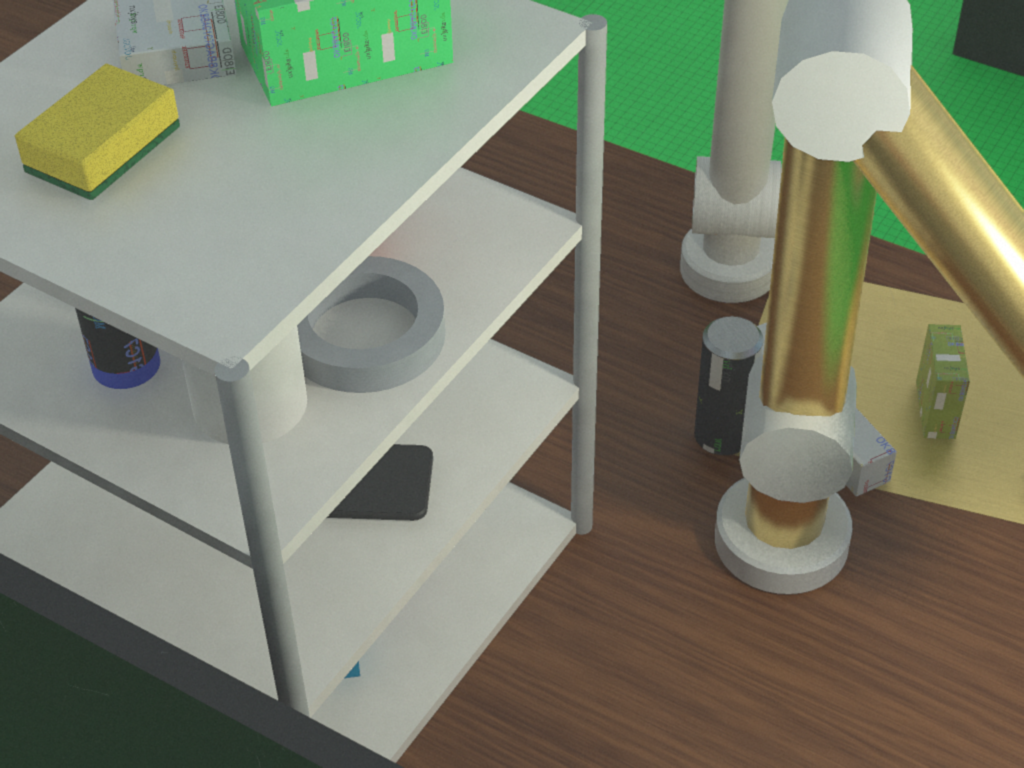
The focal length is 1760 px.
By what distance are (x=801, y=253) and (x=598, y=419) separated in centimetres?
42.8

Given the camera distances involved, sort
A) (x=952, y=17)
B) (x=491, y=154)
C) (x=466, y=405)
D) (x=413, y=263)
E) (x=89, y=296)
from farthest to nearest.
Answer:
(x=952, y=17) > (x=491, y=154) > (x=466, y=405) > (x=413, y=263) > (x=89, y=296)

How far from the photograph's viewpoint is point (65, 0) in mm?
2156

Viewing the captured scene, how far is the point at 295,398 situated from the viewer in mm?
1156

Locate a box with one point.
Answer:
(174,39)

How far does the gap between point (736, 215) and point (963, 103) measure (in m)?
1.464

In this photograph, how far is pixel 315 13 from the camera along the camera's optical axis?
1.090 meters

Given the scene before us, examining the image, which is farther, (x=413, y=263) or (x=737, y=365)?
(x=737, y=365)

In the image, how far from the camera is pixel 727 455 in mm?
1619

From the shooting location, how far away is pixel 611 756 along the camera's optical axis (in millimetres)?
1405

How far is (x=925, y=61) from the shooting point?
10.166ft

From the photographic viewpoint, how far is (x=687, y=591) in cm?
151.7

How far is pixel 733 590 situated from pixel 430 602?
10.27 inches

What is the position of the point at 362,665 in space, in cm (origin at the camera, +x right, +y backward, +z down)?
(-12.3, -145.3, 23.2)

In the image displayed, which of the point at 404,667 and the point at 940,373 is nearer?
the point at 404,667

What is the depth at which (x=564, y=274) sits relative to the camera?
180.0cm

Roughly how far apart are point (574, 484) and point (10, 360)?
0.512m

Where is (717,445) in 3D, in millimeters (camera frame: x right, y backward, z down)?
(188, -1611, 56)
